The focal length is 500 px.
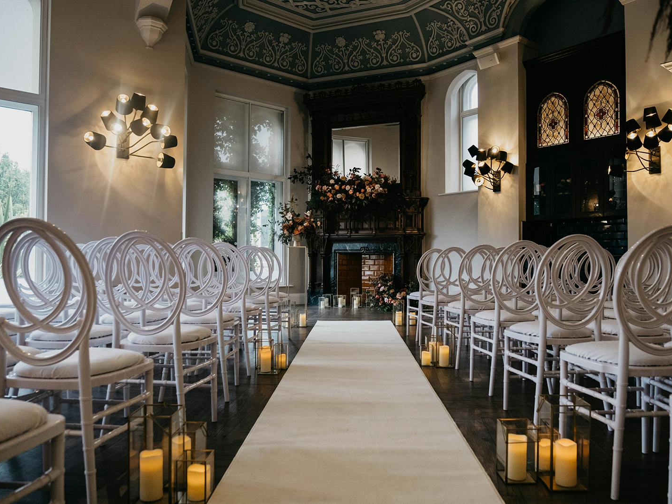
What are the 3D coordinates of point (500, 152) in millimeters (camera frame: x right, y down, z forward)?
(2480, -1491, 7474)

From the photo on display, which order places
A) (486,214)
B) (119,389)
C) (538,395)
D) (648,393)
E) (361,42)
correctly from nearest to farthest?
(538,395) → (648,393) → (119,389) → (486,214) → (361,42)

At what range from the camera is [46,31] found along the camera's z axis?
18.0 ft

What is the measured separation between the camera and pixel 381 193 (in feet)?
29.1

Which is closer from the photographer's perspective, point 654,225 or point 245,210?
point 654,225

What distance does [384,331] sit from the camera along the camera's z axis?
19.7 ft

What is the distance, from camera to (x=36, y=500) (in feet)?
5.91

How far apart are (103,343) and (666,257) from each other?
283 centimetres

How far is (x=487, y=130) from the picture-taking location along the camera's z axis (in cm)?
782

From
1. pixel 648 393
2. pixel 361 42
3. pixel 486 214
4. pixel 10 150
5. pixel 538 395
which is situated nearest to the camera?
pixel 538 395

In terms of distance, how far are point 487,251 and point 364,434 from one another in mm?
2004

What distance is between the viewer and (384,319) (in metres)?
7.20

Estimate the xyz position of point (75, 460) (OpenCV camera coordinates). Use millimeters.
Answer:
(-1114, 893, 2178)

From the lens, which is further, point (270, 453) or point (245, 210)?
point (245, 210)

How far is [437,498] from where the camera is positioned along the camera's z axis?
1.76 meters

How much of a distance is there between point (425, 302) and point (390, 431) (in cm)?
277

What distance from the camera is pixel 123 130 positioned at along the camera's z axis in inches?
230

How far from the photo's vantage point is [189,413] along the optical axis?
112 inches

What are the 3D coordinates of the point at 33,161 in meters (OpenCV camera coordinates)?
(-3.23, -0.97, 5.45)

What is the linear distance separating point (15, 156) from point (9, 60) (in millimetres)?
1002

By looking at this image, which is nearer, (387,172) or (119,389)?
(119,389)

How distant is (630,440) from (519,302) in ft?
6.52

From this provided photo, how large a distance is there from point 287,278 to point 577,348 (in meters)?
7.38
